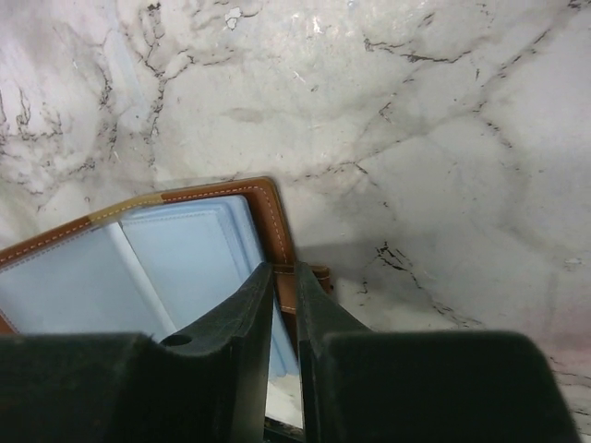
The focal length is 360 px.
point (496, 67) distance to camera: 3.8 in.
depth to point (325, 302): 3.8 in.
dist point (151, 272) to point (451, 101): 6.0 in.
